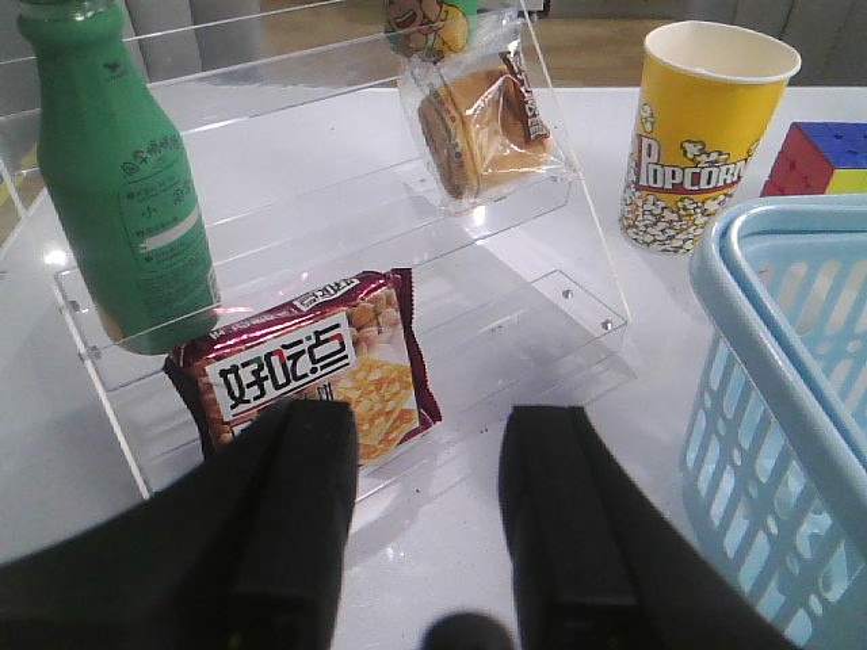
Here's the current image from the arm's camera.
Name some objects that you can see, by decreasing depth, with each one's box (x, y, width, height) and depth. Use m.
- clear acrylic shelf: [54, 9, 572, 489], 0.725 m
- colorful cube: [761, 122, 106, 74], 0.595 m
- yellow popcorn cup: [620, 20, 181, 233], 0.507 m
- packaged bread: [419, 62, 132, 137], 0.433 m
- packaged bread: [164, 269, 276, 194], 0.381 m
- light blue plastic basket: [681, 196, 186, 454], 0.316 m
- green bottle: [19, 0, 199, 353], 0.301 m

